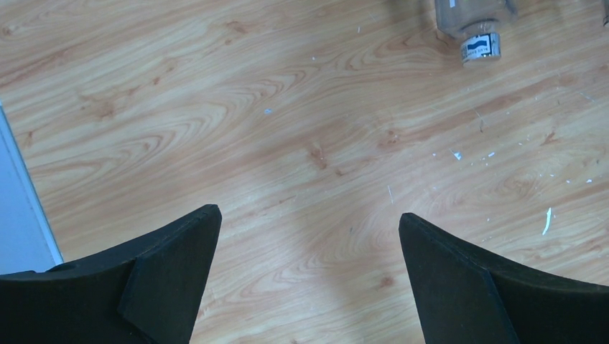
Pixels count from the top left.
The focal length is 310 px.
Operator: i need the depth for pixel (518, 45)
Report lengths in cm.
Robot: 37.4 cm
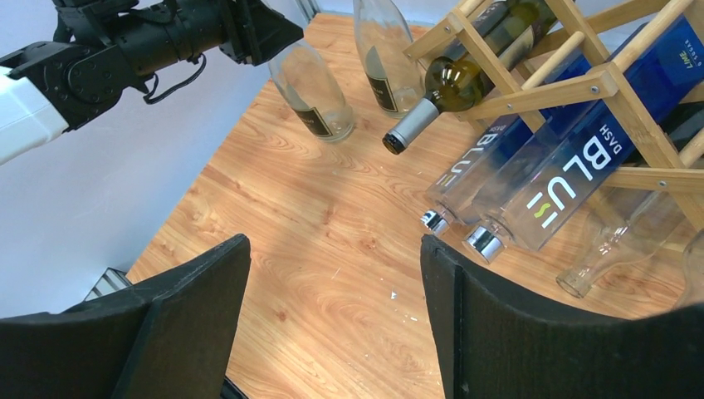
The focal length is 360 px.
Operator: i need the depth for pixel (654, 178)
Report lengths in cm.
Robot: 30.1 cm
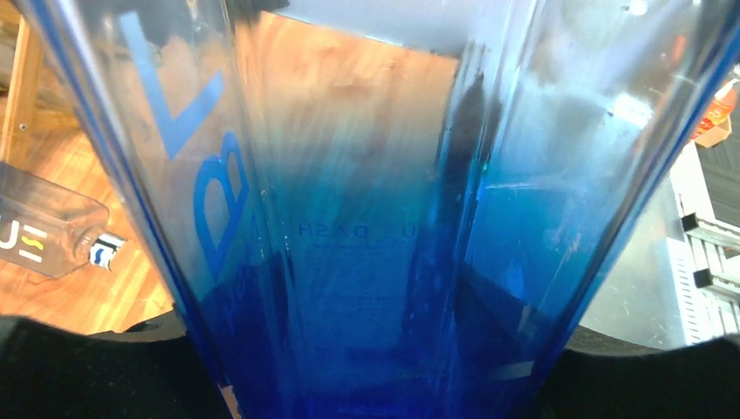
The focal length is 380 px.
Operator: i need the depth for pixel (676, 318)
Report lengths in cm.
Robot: 57.5 cm
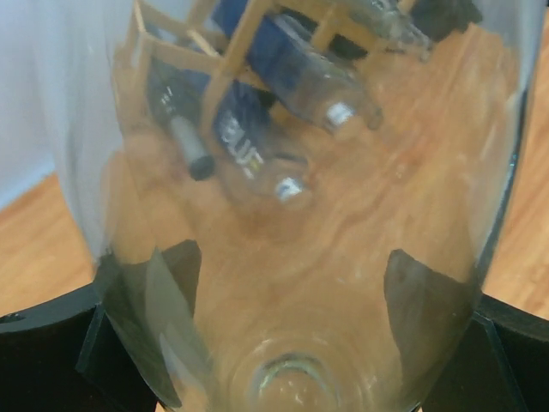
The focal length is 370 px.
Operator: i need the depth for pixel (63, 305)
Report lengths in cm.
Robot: 8.6 cm
